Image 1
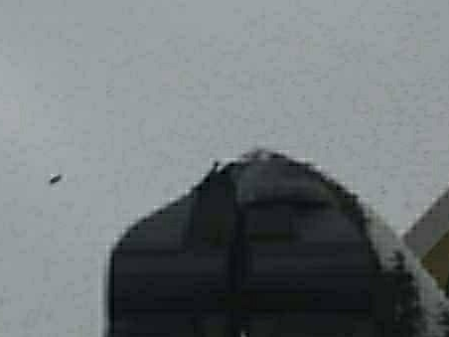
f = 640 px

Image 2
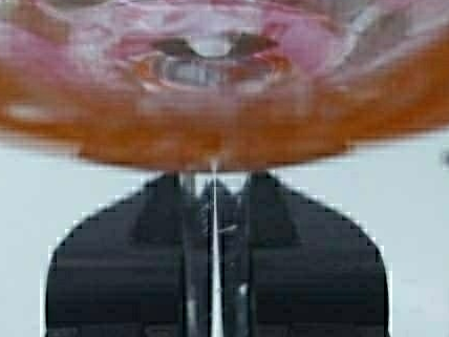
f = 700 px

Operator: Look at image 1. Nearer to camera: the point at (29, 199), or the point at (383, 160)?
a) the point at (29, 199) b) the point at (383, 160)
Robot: b
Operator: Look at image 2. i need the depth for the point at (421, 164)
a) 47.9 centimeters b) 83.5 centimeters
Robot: b
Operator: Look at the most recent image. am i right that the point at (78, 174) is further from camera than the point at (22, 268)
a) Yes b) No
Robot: a
